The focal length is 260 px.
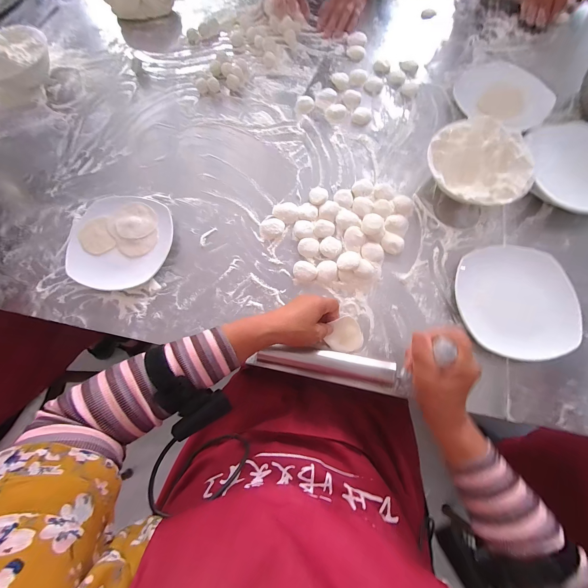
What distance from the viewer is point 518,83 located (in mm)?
546

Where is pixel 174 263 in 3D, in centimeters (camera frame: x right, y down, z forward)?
(-21.3, -5.5, 46.4)

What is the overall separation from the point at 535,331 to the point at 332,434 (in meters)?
0.34

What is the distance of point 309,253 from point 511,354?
13.39 inches

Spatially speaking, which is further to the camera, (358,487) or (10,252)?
(10,252)

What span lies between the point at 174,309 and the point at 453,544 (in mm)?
478

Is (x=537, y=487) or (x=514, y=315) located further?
(x=537, y=487)

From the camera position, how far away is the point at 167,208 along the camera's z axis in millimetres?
486

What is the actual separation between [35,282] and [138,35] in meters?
0.63

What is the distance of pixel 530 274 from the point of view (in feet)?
1.39

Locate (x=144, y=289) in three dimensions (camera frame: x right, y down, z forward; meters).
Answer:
(-0.260, -0.007, 0.450)

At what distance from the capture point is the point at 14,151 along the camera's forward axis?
1.857 ft

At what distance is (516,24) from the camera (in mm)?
618

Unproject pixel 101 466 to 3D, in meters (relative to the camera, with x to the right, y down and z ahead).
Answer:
(-0.163, 0.146, 0.220)

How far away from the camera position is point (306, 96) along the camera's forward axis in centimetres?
56.9

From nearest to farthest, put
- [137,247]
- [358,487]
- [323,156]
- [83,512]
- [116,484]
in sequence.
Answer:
[83,512]
[116,484]
[358,487]
[137,247]
[323,156]

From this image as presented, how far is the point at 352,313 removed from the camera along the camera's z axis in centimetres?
42.6

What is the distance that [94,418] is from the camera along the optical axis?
0.821 ft

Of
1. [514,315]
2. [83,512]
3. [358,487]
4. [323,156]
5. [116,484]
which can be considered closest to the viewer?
[83,512]

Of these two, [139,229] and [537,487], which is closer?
[139,229]

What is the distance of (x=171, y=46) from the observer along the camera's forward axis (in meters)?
0.62

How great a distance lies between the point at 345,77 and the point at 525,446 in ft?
3.02

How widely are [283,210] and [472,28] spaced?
2.208ft
